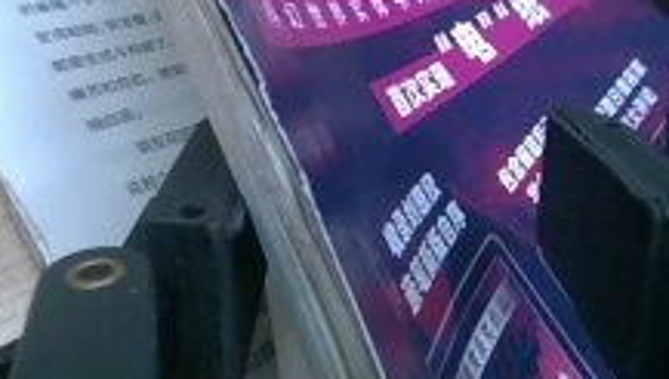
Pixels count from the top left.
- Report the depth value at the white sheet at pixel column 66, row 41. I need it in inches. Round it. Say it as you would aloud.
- Five inches.
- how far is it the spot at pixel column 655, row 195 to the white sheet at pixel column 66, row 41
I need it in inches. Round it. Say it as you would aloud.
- Four inches.
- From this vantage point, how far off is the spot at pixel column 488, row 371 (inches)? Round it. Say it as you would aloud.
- Four inches.
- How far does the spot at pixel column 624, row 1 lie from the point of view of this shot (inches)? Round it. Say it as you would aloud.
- Eight inches.
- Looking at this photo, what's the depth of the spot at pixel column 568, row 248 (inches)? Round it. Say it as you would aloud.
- Four inches.
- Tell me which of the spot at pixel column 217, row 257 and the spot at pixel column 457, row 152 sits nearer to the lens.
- The spot at pixel column 217, row 257.
